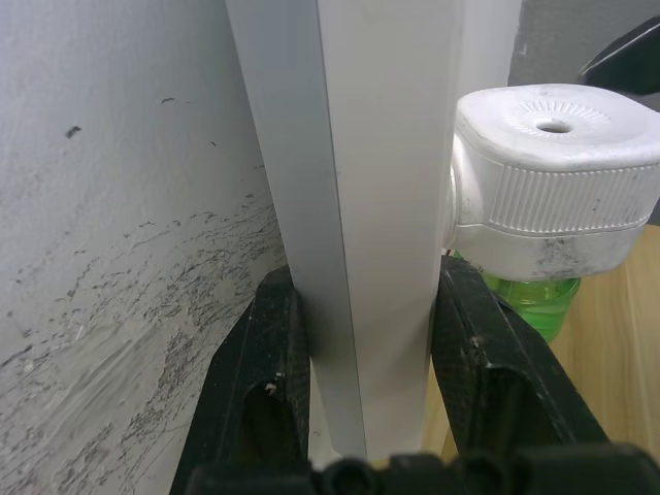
how far away is point x=285, y=29 from the camera in this shot
Answer in inches. Leave out the unit.
Answer:
2.1
Can you tell how far point x=414, y=282 is from the camera? Answer in inches. Leave out the unit.
Answer:
2.9
quick q: point x=438, y=366 under 2 inches from the cam?
Answer:
nope
Distance of point x=443, y=322 from the lens? Answer in inches. Leave out the unit.
Answer:
3.0
Given point x=193, y=307 and point x=387, y=303, return the one farther from the camera.
Answer:
point x=193, y=307
